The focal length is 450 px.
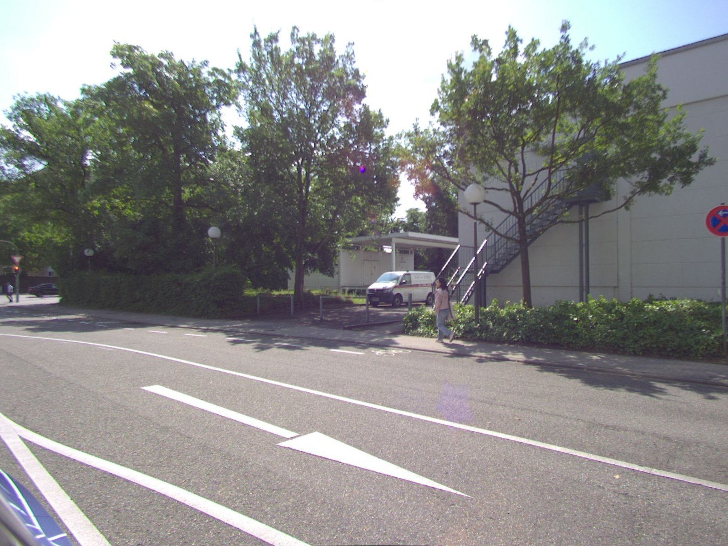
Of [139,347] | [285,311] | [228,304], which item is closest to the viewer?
[139,347]

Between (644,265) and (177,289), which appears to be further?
(177,289)

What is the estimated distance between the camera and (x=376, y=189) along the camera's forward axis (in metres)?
20.3

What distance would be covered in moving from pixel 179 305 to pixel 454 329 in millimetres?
14994

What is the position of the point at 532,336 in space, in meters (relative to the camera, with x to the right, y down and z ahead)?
(3.95, 1.46, 10.50)

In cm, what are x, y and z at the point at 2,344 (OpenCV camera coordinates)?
(-930, 180, 1207)

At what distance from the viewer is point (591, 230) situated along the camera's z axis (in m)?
15.6

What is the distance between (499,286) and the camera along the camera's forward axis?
18290 millimetres

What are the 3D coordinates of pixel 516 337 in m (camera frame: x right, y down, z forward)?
(3.61, 1.48, 10.60)

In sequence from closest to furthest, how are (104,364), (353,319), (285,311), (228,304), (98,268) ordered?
(104,364), (353,319), (228,304), (285,311), (98,268)

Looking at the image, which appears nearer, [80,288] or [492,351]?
[492,351]

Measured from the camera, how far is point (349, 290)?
120ft

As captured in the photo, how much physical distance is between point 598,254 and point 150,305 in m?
21.3

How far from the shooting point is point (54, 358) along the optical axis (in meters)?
9.49

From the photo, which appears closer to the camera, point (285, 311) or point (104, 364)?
point (104, 364)

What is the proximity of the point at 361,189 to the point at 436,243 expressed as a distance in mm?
19740

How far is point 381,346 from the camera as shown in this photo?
1113cm

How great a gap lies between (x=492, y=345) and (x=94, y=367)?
27.0 ft

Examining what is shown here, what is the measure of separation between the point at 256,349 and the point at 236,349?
47 centimetres

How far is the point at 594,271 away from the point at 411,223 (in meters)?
44.0

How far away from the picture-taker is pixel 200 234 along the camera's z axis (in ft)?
76.6

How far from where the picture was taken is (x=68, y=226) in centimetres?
3611

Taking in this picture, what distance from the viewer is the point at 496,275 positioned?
60.2ft
